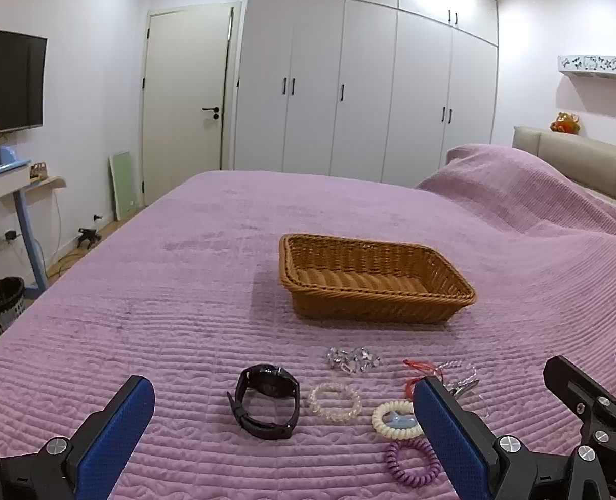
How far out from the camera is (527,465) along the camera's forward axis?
0.168 ft

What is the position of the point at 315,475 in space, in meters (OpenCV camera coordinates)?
(0.009, 0.178, 0.202)

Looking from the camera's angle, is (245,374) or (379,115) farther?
(379,115)

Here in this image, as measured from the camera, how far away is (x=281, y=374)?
0.26 meters

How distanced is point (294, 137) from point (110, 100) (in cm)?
153.4

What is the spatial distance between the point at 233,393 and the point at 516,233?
1.21 metres

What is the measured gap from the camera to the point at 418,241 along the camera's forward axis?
0.80 metres

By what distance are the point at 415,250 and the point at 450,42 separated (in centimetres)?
238.1

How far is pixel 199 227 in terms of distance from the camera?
70.7 centimetres

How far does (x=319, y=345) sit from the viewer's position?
0.36 meters

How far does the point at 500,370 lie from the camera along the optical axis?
34.3cm

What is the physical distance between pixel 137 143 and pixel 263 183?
2023 mm

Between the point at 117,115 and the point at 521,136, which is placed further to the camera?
the point at 117,115

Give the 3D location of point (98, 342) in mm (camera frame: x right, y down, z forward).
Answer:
(-254, 106, 305)

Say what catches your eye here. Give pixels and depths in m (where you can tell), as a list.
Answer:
- clear bead bracelet [336, 402]
- black bin [0, 304]
- brown wicker basket [374, 278]: 0.526 m
- purple coil hair tie [412, 463]
- cream coil hair tie [397, 420]
- black watch [267, 402]: 0.271 m

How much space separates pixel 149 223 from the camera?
71.0 centimetres

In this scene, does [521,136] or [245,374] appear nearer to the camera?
[245,374]

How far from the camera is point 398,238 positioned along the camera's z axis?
2.600 ft
